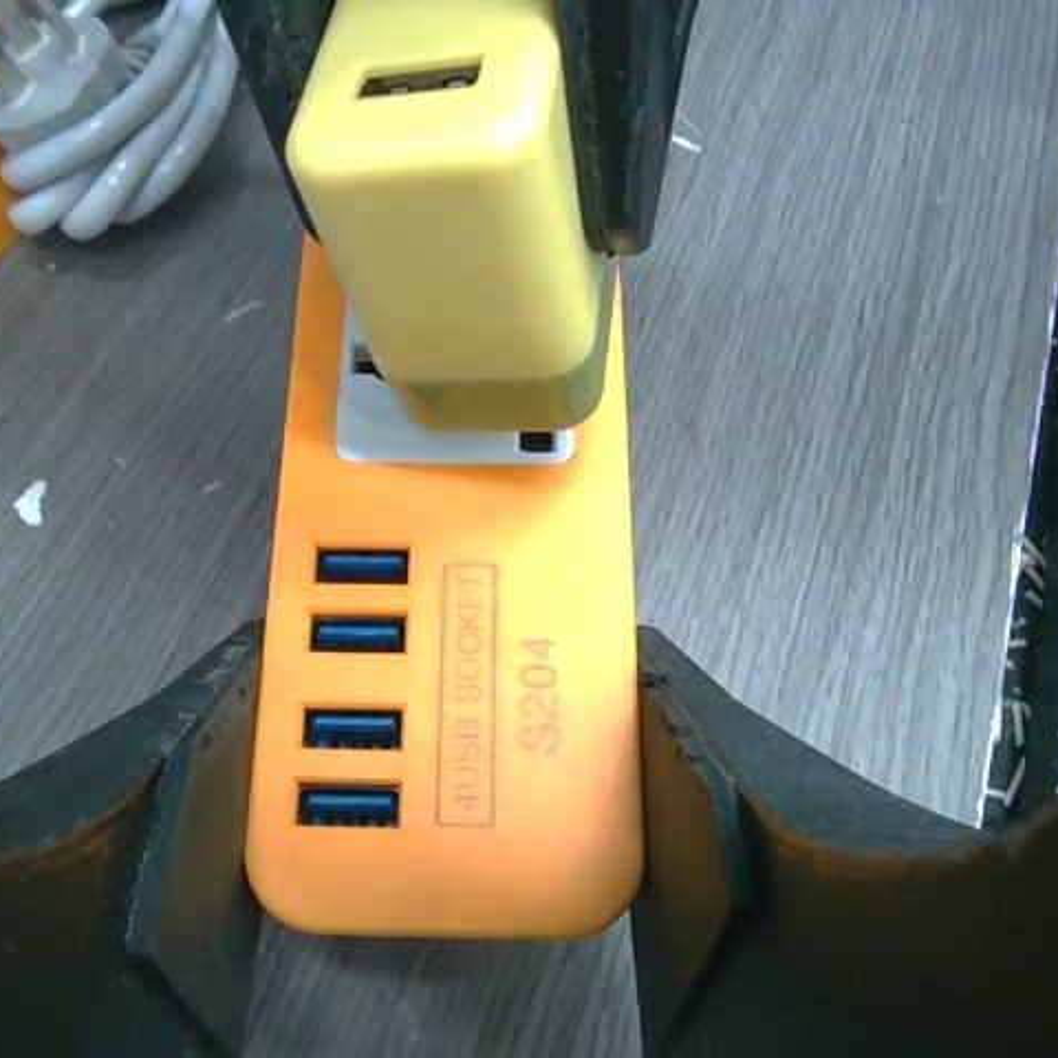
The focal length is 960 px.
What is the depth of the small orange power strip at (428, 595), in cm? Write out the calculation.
Real size ≈ 4.8 cm
Edge pixels: (271, 583), (634, 611)
Size in pixels = sqrt((634 - 271)^2 + (611 - 583)^2) = 364 px
Depth = focal length * real size / size in pixels = 960 * 4.8 / 364 = 12.7 cm
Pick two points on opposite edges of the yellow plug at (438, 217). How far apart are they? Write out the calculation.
Real size ≈ 2.6 cm
Edge pixels: (323, 244), (576, 186)
Size in pixels = sqrt((576 - 323)^2 + (244 - 186)^2) = 260 px
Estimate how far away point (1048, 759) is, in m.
0.17
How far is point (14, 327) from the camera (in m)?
0.22
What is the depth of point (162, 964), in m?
0.09
